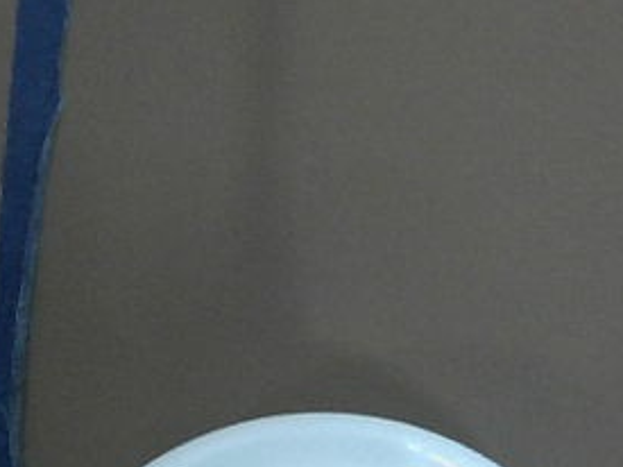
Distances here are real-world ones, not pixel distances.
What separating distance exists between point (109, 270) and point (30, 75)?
0.039 m

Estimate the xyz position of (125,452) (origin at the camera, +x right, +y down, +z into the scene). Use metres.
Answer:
(-0.035, 0.041, 0.194)

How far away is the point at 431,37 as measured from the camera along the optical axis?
19.5 cm

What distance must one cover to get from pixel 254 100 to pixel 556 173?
0.057 meters

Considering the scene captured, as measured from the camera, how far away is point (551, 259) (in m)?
0.196

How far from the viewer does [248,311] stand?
0.194 meters

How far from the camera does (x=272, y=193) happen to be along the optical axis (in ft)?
0.638

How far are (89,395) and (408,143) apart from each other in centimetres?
7.5

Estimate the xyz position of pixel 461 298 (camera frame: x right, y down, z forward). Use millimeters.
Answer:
(27, 12, 195)

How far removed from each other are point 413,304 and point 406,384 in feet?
0.048

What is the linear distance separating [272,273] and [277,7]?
0.160 feet

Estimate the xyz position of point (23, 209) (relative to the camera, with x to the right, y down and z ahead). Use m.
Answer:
(-0.053, -0.004, 0.193)

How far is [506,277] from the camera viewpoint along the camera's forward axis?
195 millimetres

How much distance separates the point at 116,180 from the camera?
0.194 metres

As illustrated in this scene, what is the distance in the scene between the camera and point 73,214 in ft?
0.636

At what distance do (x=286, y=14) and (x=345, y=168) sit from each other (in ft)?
0.099

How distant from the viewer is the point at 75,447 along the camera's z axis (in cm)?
19.3

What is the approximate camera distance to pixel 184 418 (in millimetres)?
194
